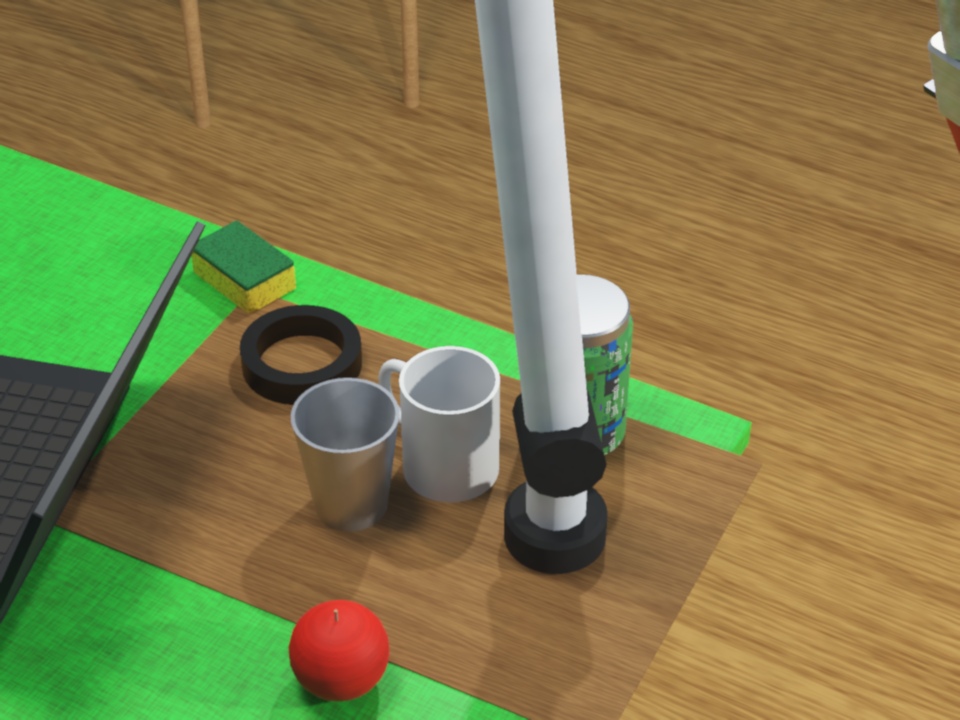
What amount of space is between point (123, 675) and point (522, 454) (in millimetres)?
337

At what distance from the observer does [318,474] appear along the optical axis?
1428mm

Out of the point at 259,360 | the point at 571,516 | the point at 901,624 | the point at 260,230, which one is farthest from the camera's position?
the point at 260,230

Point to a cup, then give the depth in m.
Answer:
(351, 474), 1.419 m

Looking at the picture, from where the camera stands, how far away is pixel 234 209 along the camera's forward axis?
3.155 m

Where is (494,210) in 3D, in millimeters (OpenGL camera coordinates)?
(25, 254, -3153)

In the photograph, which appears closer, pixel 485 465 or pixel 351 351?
pixel 485 465

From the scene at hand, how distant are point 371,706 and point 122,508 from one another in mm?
287

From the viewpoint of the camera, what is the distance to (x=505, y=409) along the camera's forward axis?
1.579 metres

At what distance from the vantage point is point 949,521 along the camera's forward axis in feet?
8.571

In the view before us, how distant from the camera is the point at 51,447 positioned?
1529 millimetres

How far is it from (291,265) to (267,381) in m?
0.147

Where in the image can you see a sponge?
(243, 266)

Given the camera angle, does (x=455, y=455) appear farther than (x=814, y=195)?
No

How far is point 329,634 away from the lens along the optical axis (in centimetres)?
131.2

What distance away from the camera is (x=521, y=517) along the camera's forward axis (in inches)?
56.58

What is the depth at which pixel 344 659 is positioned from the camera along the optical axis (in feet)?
4.288

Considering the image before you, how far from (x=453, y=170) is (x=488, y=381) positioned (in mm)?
1785

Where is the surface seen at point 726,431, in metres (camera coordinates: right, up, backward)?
(0.208, -0.060, -1.561)
